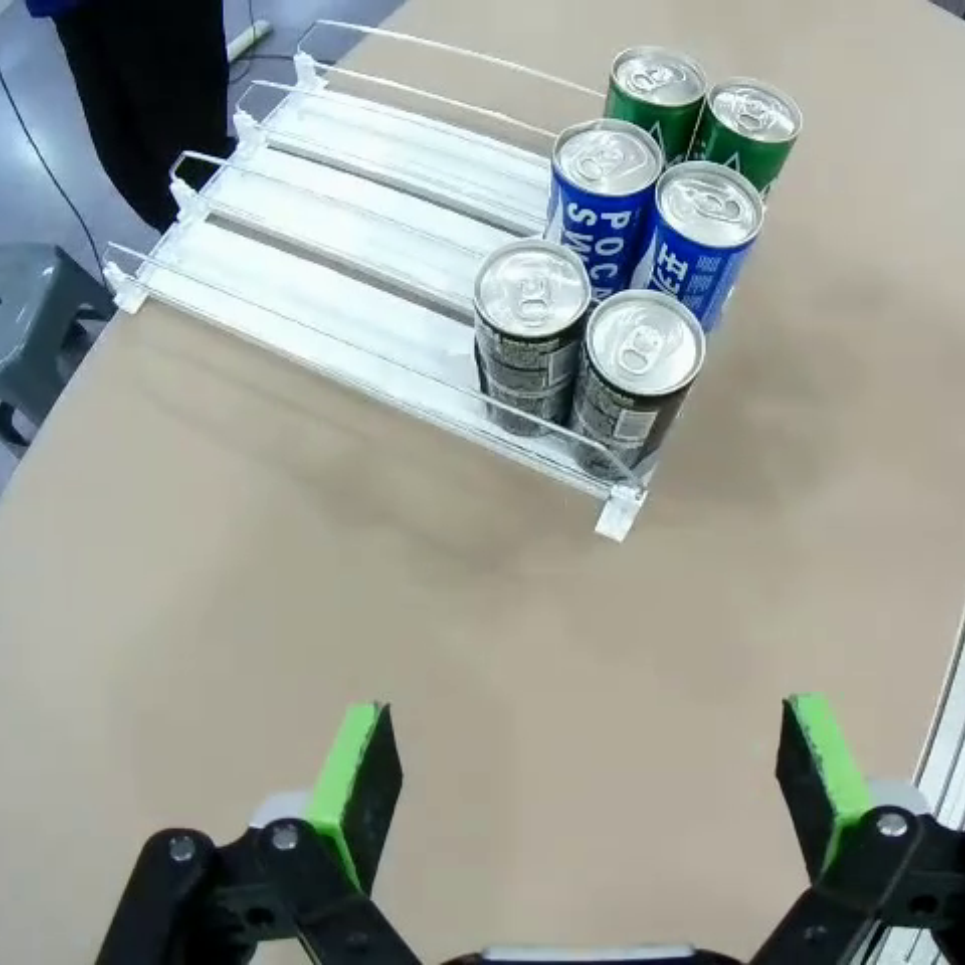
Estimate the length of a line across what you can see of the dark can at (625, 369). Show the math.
Real span ≈ 4.7 cm
Endpoints: (583, 346), (680, 399)
Apparent span = √((680 - 583)² + (399 - 346)²) = 111 px
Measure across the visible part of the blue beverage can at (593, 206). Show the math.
Real span ≈ 4.7 cm
Endpoints: (551, 195), (646, 220)
Apparent span = √((646 - 551)² + (220 - 195)²) = 98 px
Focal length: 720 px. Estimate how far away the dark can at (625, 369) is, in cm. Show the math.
Distance = focal length · real span / apparent span = 720 · 4.7 / 111 = 30.5 cm
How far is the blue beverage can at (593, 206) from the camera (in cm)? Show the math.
Distance = focal length · real span / apparent span = 720 · 4.7 / 98 = 34.5 cm
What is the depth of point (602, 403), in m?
0.319
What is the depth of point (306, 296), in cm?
42.9
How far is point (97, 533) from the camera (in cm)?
37.1
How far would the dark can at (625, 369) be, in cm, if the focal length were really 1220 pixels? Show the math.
Distance = focal length · real span / apparent span = 1220 · 4.7 / 111 = 51.7 cm
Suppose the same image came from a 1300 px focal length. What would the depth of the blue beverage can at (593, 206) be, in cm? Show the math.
Distance = focal length · real span / apparent span = 1300 · 4.7 / 98 = 62.3 cm
